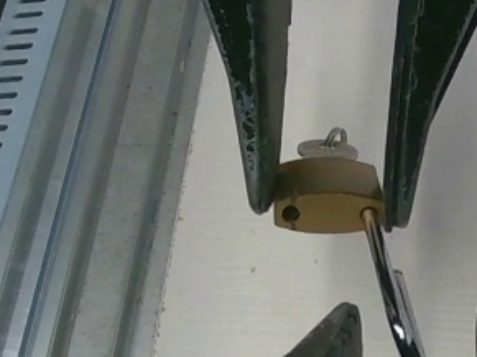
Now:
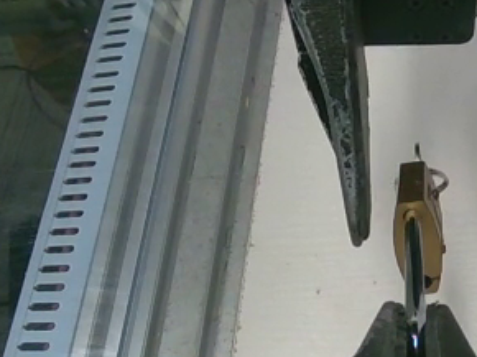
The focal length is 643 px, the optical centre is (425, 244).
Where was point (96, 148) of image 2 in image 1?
[8, 112]
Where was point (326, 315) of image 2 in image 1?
[261, 295]
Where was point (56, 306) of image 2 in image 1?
out of view
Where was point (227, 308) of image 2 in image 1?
[151, 288]
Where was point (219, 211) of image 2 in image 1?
[145, 181]
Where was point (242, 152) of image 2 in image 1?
[173, 118]
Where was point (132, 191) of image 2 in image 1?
[48, 159]
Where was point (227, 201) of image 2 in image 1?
[155, 171]
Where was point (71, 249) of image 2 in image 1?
out of view
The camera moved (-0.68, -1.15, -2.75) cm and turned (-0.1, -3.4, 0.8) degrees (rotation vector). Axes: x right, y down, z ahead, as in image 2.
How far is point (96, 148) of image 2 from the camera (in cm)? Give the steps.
In image 1: (8, 112)
Lens distortion: too large to triangulate
Depth ~ 38.2 cm
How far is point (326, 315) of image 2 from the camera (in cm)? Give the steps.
In image 1: (261, 295)
Lens distortion: small
Without the rotation = (261, 295) rotated by (0.1, 3.4, -0.8) degrees = (302, 295)
Disparity in x = 302 - 326 = -24 px
Pixels from centre = 302 - 425 = -123 px
Depth = (focal length * move right - pixels from centre * move ahead) / disparity = (643 * (-0.68) - (-123) * (-2.75)) / (-24) = (-437.24 - 338.25) / (-24) = -775.49 / (-24) = 32.3 cm
